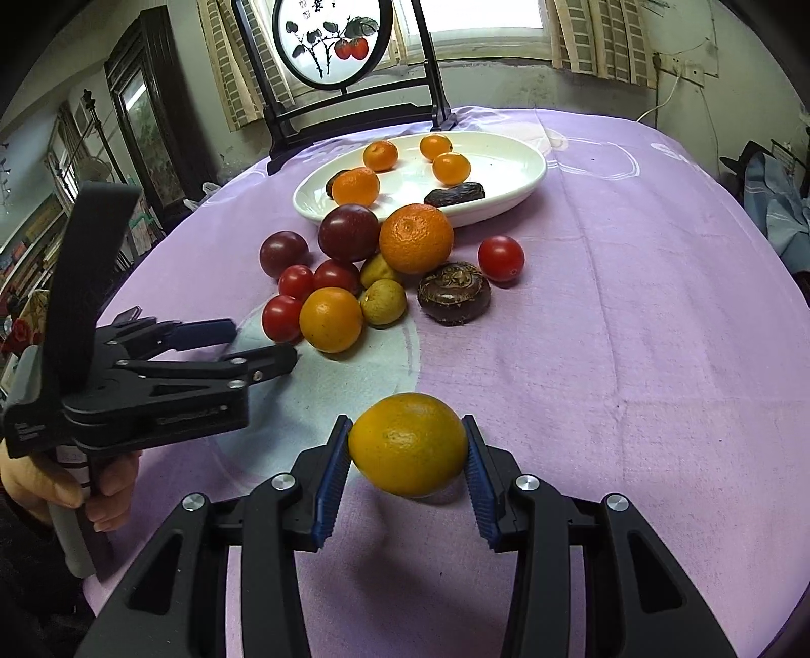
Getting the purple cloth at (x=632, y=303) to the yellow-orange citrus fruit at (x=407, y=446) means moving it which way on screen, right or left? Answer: Left.
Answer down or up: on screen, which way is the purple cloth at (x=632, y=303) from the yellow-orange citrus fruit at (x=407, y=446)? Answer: Up.
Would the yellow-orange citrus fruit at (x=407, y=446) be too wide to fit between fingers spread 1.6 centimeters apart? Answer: Yes.
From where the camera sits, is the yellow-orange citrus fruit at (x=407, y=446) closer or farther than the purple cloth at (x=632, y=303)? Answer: Closer.
